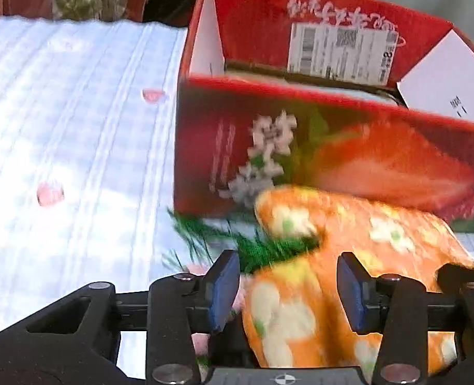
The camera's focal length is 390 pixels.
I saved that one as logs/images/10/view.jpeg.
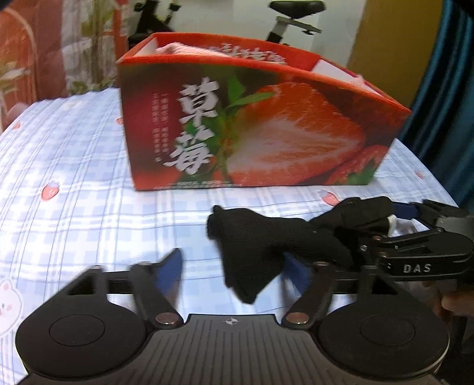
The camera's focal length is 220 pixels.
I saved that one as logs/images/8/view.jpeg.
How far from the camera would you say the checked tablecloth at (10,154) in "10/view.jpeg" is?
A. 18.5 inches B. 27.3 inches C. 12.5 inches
C
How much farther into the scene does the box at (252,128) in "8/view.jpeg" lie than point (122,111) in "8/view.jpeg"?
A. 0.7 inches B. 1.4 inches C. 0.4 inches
B
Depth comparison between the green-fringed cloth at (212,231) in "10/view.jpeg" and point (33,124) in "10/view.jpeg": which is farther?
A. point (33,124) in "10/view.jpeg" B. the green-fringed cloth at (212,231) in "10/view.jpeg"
A
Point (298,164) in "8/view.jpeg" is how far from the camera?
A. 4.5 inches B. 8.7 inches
B
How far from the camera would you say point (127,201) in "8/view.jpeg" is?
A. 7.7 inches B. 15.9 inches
A
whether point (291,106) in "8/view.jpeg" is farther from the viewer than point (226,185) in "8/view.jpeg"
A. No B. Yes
A
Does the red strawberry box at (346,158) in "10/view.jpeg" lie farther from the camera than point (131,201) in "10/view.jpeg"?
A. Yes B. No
B
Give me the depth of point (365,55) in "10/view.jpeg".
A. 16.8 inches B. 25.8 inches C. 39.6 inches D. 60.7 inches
A
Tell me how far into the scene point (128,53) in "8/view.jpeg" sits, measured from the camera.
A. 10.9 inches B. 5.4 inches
B
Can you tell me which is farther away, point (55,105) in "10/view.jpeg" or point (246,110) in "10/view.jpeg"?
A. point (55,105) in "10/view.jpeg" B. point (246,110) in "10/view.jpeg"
A
